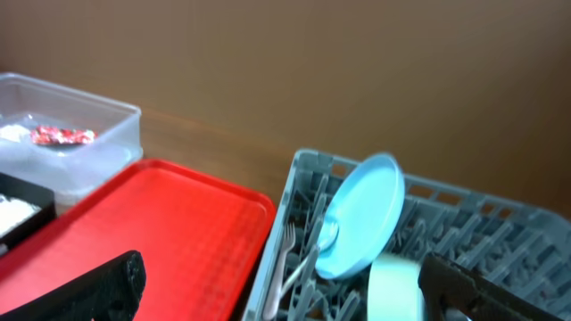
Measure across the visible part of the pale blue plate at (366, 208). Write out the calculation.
True span ~ 17.4 cm
Opposite edges: (331, 278), (392, 157)
Span in pixels = sqrt((392 - 331)**2 + (278 - 157)**2) = 136 px
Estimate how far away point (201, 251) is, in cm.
43.9
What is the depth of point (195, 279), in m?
0.401
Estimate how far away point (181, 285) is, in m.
0.391
